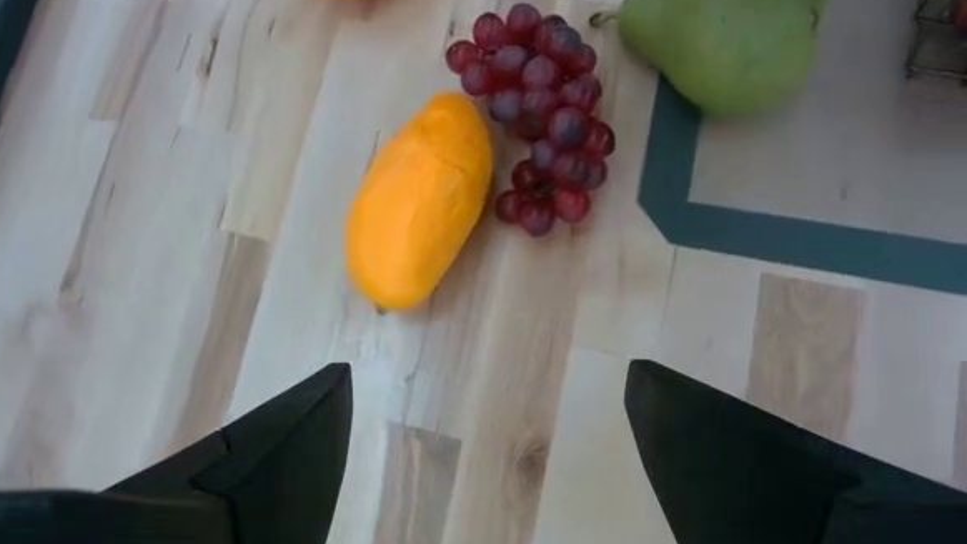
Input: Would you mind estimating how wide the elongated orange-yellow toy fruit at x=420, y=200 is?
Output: 6.0cm
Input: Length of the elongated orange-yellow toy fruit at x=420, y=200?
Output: 11.1cm
